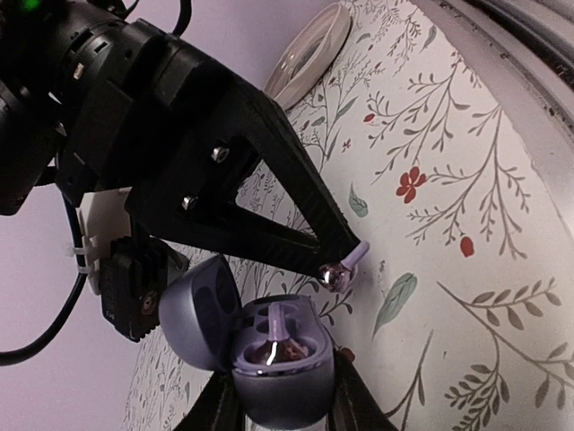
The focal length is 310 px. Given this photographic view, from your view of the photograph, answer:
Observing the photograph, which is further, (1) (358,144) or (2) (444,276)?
(1) (358,144)

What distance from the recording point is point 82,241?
124mm

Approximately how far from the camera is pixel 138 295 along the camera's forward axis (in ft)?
0.455

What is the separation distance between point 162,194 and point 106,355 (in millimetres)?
611

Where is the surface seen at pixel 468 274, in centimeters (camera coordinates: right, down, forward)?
(6.6, 2.2, 9.4)

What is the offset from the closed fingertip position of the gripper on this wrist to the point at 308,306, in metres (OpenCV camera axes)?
(0.007, -0.021, 0.002)

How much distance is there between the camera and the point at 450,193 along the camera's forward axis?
11.7cm

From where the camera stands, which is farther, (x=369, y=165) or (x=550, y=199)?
(x=369, y=165)

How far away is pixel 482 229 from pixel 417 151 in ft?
0.203

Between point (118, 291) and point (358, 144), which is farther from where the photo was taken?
point (358, 144)

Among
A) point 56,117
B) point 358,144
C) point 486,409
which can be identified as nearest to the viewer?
point 486,409

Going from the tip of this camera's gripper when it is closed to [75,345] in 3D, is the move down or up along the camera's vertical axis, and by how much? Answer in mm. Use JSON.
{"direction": "down", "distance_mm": 224}

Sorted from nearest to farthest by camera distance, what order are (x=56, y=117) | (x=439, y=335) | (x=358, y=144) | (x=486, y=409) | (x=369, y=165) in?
1. (x=486, y=409)
2. (x=439, y=335)
3. (x=56, y=117)
4. (x=369, y=165)
5. (x=358, y=144)

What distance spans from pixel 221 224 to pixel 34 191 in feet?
2.380

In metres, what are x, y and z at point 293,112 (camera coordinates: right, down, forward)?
(0.011, -0.118, 0.354)

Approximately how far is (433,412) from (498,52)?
6.97 inches

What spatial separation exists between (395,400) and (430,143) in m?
0.117

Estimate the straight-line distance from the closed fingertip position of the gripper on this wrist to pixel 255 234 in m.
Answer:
0.049

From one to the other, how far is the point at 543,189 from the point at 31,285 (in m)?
0.759

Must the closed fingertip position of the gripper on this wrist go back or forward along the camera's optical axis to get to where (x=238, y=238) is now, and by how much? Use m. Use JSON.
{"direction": "forward", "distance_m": 0.020}

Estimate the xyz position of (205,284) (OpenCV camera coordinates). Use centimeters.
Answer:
(-2.0, 1.9, 7.6)

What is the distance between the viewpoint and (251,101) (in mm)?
96

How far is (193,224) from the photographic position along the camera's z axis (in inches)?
4.37

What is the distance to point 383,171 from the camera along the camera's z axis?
0.163m

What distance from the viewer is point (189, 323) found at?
65mm

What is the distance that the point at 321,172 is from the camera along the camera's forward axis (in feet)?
0.741

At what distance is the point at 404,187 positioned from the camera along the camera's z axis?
14.4cm
